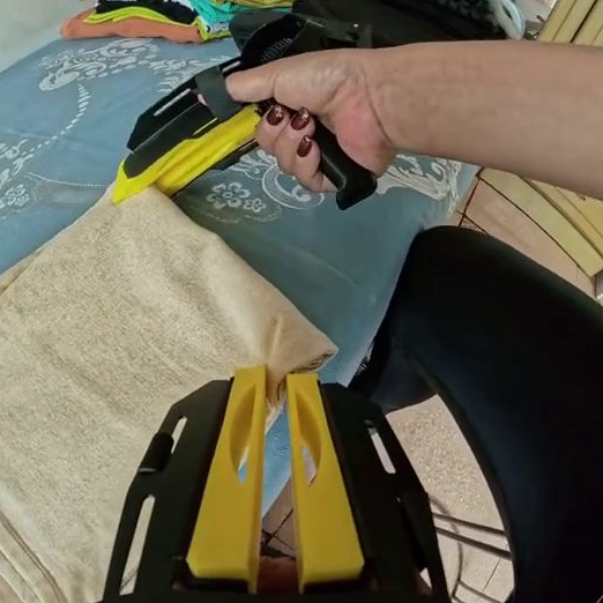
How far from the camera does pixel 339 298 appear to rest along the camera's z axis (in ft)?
0.92

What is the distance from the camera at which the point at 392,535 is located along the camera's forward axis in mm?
58

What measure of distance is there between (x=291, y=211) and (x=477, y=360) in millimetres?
217

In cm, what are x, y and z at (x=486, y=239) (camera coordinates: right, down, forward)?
(18.5, -7.0, 30.2)

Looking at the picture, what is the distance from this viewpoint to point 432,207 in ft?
1.18

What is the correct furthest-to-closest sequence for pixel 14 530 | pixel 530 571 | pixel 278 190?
1. pixel 278 190
2. pixel 530 571
3. pixel 14 530

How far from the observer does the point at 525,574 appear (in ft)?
0.54

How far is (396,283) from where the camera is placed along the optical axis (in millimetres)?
327

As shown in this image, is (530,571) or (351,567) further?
(530,571)

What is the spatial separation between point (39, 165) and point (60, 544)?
43.2 centimetres

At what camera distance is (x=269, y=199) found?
32.0 cm

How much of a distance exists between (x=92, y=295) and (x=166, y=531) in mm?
234

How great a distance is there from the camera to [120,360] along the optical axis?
21.0 centimetres

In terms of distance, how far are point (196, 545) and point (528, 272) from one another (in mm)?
319

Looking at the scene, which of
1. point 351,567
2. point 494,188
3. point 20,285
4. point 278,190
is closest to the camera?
point 351,567

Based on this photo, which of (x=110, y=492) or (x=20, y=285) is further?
(x=20, y=285)

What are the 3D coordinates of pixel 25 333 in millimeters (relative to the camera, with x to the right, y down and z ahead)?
(-226, 12, 210)

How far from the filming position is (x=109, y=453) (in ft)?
0.58

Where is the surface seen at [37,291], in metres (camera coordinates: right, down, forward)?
(-0.226, -0.022, 0.228)

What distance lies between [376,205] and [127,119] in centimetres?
34.2

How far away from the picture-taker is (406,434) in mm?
822

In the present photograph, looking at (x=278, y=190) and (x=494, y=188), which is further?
(x=494, y=188)

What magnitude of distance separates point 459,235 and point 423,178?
99mm
